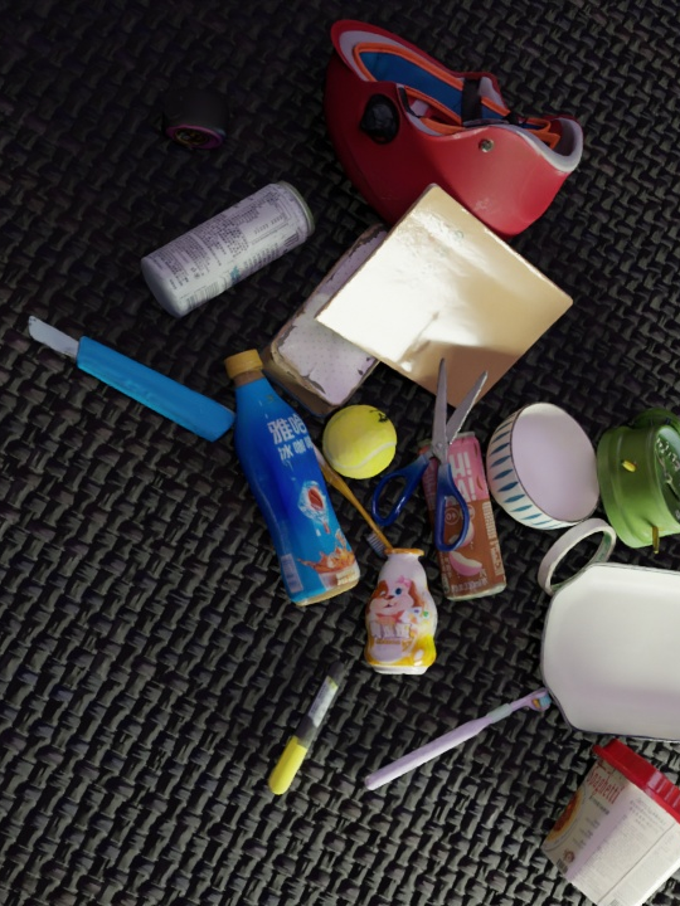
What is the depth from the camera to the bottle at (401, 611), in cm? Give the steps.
Opposite edges: (403, 548), (400, 674)
Actual size across the line of sight ≈ 11.0 cm
Size in pixels = √((403 - 400)² + (674 - 548)²) = 126 px
Focal length ≈ 1160 px
Distance from the camera = focal length · actual size / size in pixels = 1160 · 11.0 / 126 = 101.3 cm
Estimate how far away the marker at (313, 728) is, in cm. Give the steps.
Opposite edges: (345, 661), (272, 793)
Actual size across the line of sight ≈ 13.0 cm
Size in pixels = √((345 - 272)² + (793 - 661)²) = 151 px
Distance from the camera = focal length · actual size / size in pixels = 1160 · 13.0 / 151 = 99.9 cm
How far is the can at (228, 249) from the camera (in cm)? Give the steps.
Opposite edges: (151, 293), (305, 200)
Actual size across the line of sight ≈ 15.5 cm
Size in pixels = √((305 - 151)² + (293 - 200)²) = 180 px
Distance from the camera = focal length · actual size / size in pixels = 1160 · 15.5 / 180 = 99.9 cm
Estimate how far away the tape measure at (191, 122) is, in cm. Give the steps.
Opposite edges: (161, 118), (229, 118)
Actual size across the line of sight ≈ 5.8 cm
Size in pixels = 229 - 161 = 68 px
Distance from the camera = focal length · actual size / size in pixels = 1160 · 5.8 / 68 = 98.9 cm
